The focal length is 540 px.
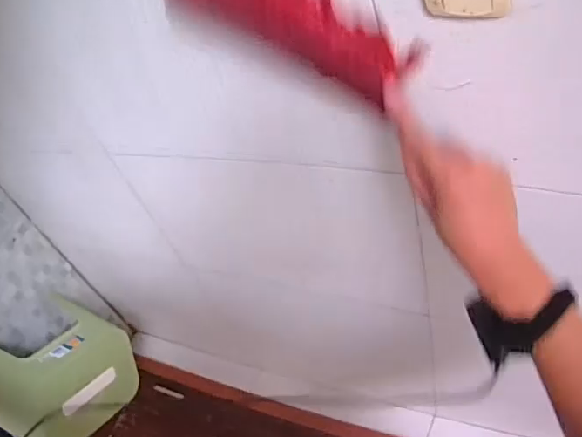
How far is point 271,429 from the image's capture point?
1099mm

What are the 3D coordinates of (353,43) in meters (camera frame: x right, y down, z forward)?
(0.058, -0.152, 0.449)

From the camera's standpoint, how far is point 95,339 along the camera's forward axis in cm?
102.0

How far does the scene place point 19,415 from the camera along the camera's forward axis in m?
0.94

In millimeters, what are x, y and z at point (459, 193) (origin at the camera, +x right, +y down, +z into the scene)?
(140, -21, 428)

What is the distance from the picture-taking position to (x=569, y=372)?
1.233 ft

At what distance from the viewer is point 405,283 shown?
730 millimetres

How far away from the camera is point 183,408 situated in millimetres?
1226

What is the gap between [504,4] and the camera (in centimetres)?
37.0

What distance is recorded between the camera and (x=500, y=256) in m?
0.42

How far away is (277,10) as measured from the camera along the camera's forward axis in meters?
0.45

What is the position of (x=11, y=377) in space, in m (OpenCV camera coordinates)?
(-0.535, 0.309, 0.904)
